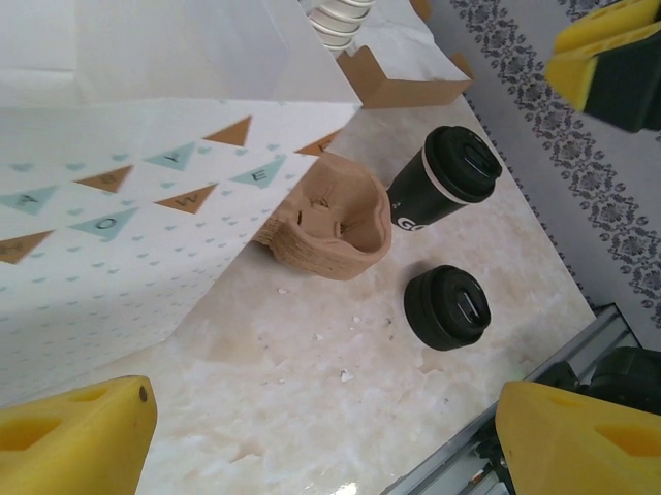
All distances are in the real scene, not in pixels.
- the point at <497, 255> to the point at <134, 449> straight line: 55.6 cm
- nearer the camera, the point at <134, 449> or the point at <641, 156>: the point at <134, 449>
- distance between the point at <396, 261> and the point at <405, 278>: 2.2 cm
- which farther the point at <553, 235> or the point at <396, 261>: the point at <553, 235>
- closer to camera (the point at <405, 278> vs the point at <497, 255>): the point at <405, 278>
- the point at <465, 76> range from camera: 63.7 cm
